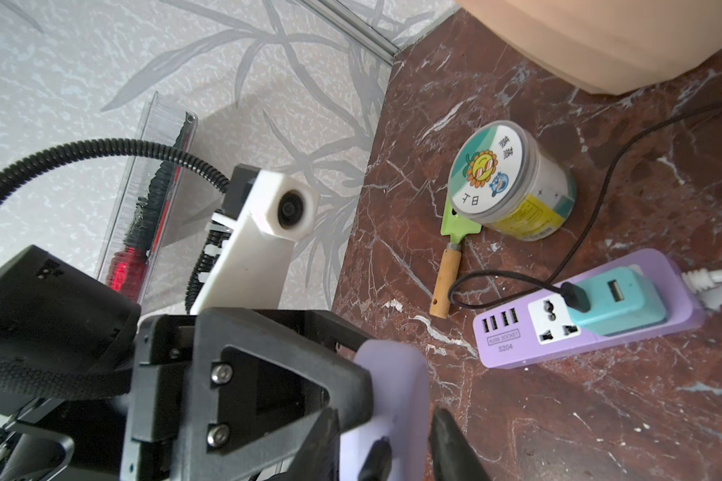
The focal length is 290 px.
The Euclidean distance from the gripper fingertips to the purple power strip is 207mm.
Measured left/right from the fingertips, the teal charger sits 138mm right.
